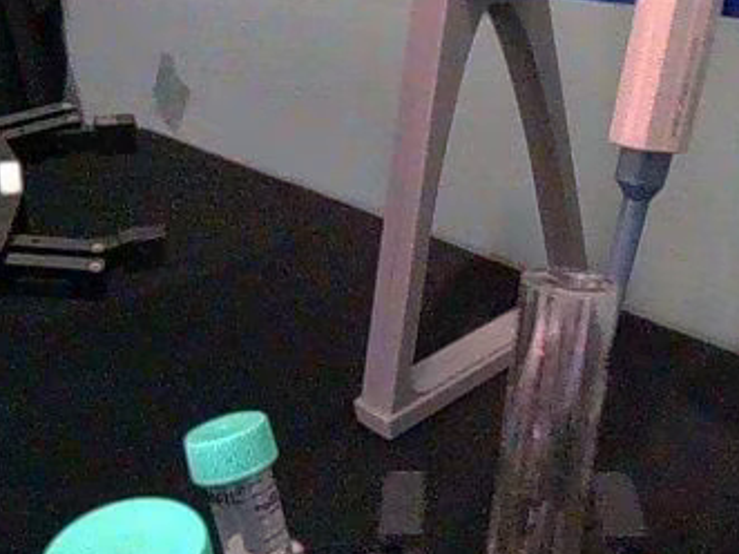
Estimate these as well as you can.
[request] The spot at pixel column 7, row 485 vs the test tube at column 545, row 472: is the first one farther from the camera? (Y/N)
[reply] Y.
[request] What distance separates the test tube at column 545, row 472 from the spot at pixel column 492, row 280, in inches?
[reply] 15.7 inches.
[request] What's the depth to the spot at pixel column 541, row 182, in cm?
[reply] 46.2 centimeters.
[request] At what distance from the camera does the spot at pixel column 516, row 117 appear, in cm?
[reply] 53.3 centimeters.
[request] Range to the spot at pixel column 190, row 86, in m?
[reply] 0.821 meters.
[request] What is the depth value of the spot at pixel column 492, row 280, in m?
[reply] 0.559 meters.
